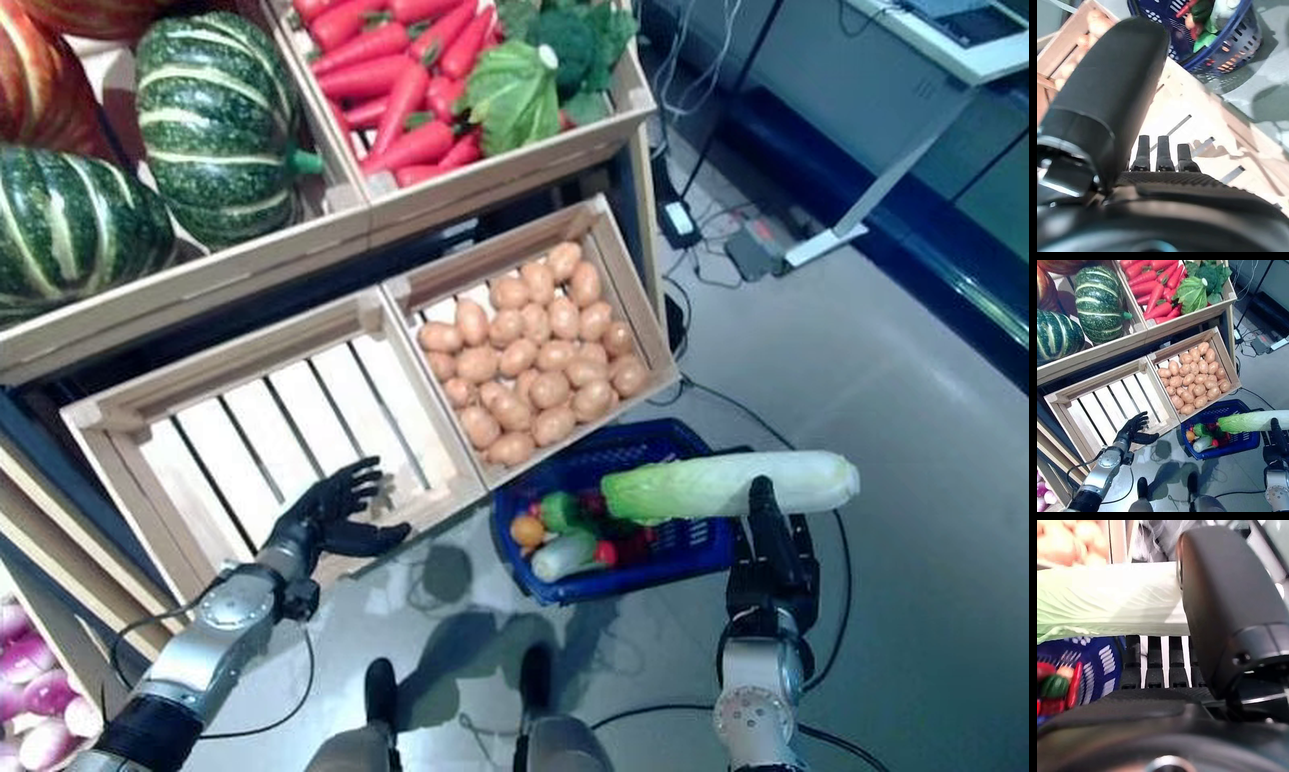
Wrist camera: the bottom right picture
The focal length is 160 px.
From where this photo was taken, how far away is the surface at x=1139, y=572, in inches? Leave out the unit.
6.5

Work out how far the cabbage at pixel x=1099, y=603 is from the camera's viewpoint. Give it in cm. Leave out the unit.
17.0

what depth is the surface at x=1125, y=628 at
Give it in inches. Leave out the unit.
7.1

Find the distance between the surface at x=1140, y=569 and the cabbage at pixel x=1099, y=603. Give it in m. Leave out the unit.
0.056

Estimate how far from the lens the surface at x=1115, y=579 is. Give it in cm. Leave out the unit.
16.6

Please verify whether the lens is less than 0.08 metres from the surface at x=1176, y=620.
no

